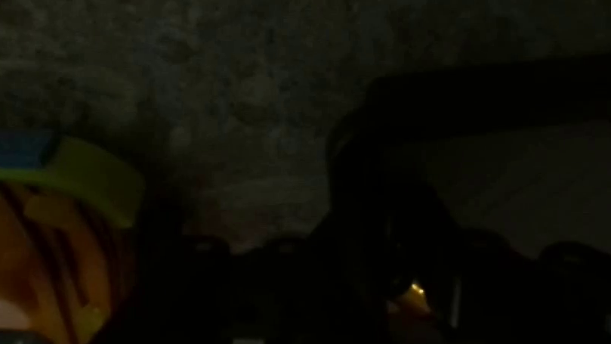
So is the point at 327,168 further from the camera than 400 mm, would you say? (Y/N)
N
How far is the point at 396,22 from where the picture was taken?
~14.6 cm
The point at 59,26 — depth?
~14.6 cm
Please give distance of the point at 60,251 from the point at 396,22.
~10.3 cm
